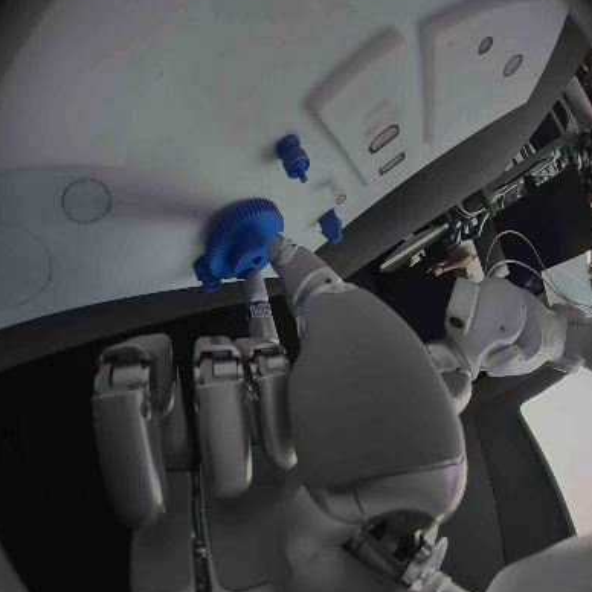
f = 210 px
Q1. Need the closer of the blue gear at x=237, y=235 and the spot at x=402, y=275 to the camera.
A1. blue gear at x=237, y=235

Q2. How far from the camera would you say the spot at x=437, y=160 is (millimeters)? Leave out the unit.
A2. 198

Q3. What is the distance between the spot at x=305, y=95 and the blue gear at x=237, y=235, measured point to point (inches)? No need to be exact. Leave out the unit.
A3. 3

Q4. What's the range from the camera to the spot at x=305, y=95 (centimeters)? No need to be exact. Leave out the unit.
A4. 8

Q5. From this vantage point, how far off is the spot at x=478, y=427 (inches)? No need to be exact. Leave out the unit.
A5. 61

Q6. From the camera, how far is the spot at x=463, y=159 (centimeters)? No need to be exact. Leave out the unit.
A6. 21

